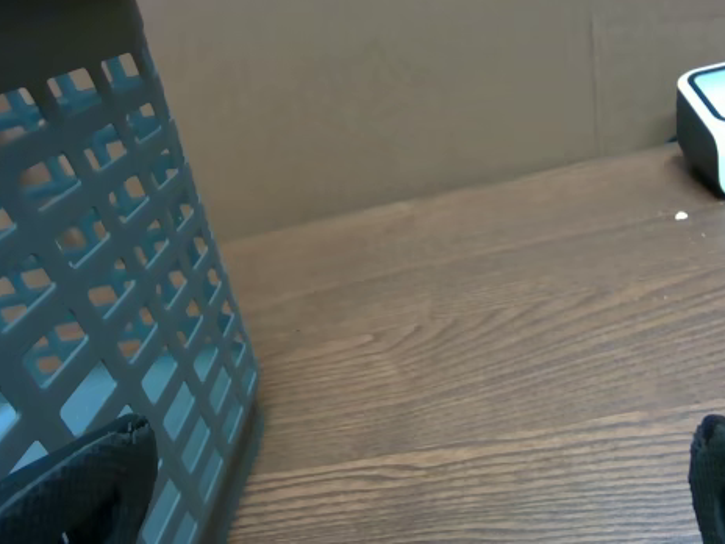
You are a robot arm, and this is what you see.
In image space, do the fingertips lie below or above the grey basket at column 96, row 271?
below
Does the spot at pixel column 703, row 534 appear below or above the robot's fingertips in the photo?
below
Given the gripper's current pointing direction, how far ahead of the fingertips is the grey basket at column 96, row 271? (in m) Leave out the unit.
0.097
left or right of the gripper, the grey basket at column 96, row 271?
left
